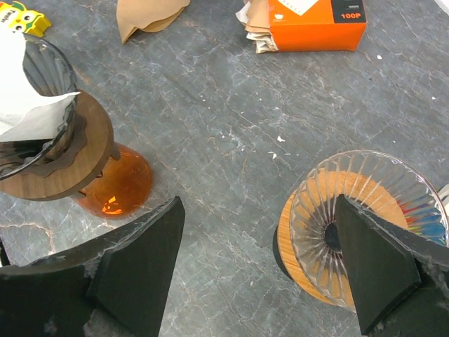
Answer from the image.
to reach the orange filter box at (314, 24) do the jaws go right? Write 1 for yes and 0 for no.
1
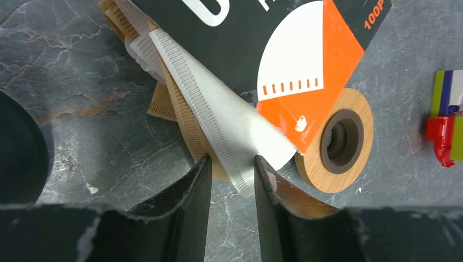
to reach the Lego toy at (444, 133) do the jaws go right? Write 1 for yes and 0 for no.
1
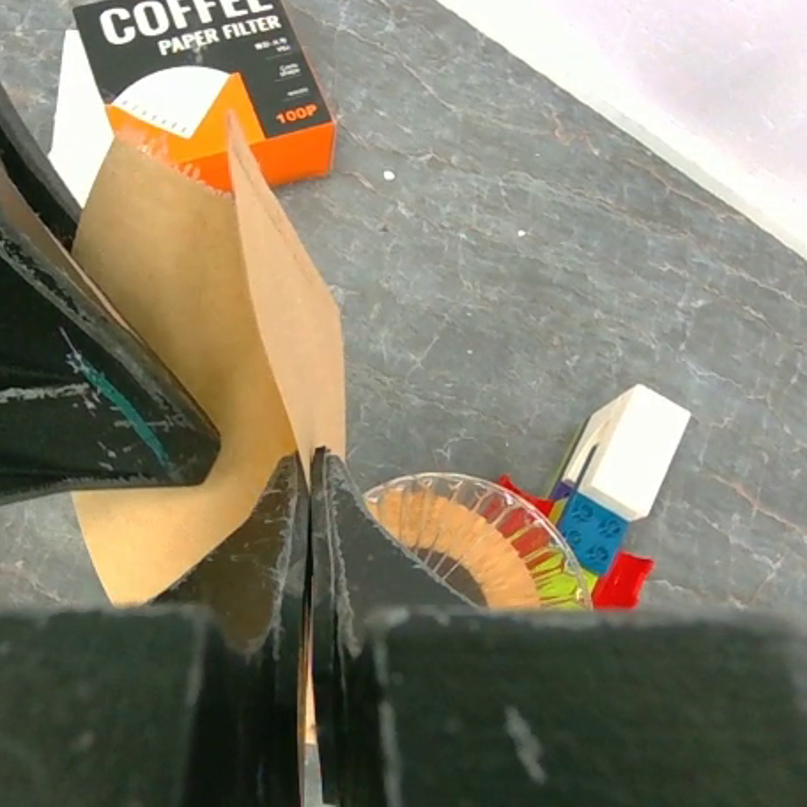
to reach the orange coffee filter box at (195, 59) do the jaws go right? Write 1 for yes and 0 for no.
0
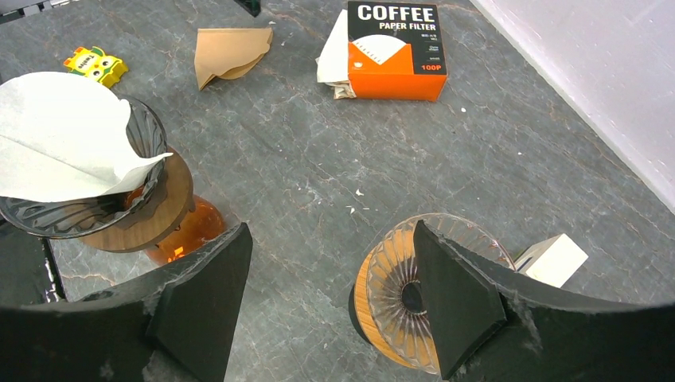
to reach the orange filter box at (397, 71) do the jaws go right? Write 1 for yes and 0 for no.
1
